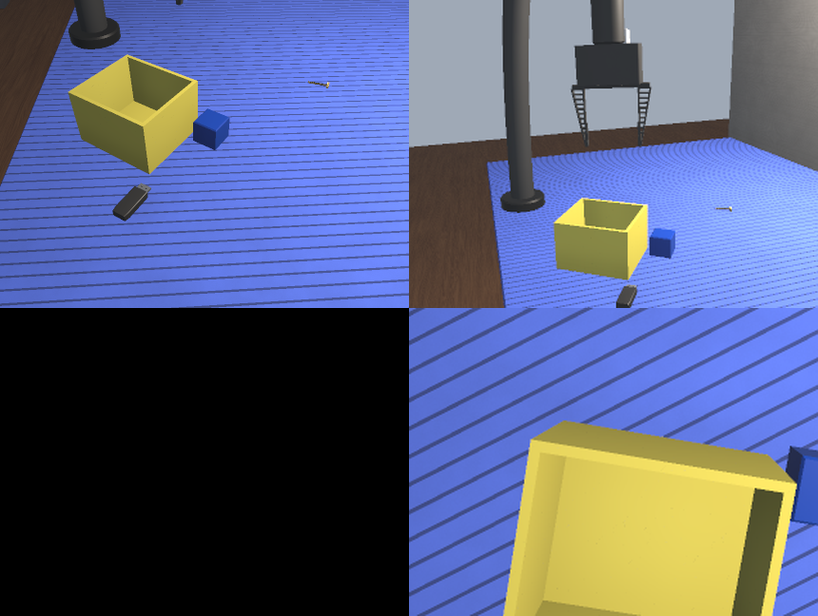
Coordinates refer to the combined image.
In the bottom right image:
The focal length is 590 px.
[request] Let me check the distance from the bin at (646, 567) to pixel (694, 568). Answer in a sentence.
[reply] The Euclidean distance from the bin at (646, 567) to pixel (694, 568) measures 2.7 centimeters.
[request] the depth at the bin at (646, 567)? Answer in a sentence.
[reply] The distance between the camera and the bin at (646, 567) comes out to 33.0 centimeters.
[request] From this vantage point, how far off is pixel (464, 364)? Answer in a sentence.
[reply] The distance from the camera to pixel (464, 364) is 32.3 centimeters.
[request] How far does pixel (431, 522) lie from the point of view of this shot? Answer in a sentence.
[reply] Seen from the camera, pixel (431, 522) lies at a depth of 34.0 centimeters.
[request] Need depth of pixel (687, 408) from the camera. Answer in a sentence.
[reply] Pixel (687, 408) is at a depth of 31.5 centimeters.
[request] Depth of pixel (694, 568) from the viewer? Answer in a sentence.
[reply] Pixel (694, 568) lies at roughly 32.7 centimeters from the camera.
